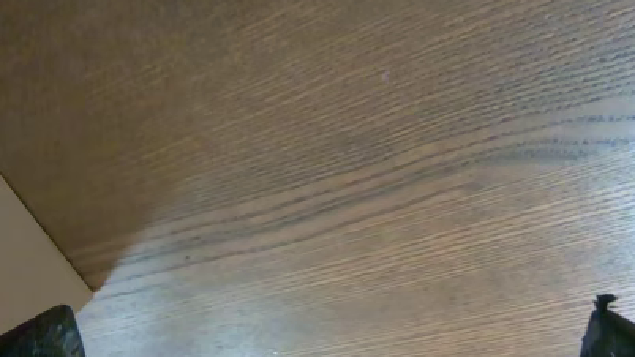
**camera to the spot at pixel (40, 264) longer than camera to the spot at pixel (128, 67)? Return JSON.**
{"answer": true}

**Could you tell me how far apart the spot at pixel (305, 95) and the spot at pixel (119, 299) really are? Use cm. Return JSON.**
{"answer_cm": 17.8}

**Camera-to-spot at pixel (305, 95) range? Use cm. Return JSON.**
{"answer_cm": 22.9}

**Determine whether the spot at pixel (15, 146) is positioned farther from the camera than the spot at pixel (477, 120). Return JSON.**
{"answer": true}

**Give the 3D distance separating the spot at pixel (477, 120) and the spot at pixel (40, 264). Use cm. Return JSON.**
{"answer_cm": 24.7}

**Along the viewing direction, how far away is the spot at pixel (119, 299)? Use cm. Return JSON.**
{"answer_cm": 31.4}

**What's the depth to the spot at pixel (79, 174)? Use cm. Return JSON.**
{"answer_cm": 27.9}

